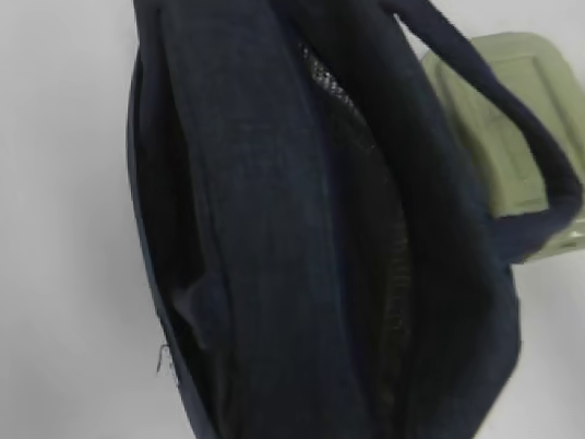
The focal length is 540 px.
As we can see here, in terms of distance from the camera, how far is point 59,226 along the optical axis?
1.239 ft

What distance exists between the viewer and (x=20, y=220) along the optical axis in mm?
378

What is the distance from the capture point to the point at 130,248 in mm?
376

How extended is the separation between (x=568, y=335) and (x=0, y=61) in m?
0.45

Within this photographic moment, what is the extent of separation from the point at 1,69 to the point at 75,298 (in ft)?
0.59

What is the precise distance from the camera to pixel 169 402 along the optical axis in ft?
1.18

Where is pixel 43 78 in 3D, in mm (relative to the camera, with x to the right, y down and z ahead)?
(-182, -103, 398)

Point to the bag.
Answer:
(276,248)

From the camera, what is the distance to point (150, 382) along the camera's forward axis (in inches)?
14.18

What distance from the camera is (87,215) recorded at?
0.38 m

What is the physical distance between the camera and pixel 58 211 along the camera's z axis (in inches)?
14.94

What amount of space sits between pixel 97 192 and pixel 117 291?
7.1 cm

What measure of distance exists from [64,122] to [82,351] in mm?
162

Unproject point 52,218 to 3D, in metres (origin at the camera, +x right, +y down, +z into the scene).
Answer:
(-0.167, 0.000, 0.378)

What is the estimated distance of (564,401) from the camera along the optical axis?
367 millimetres
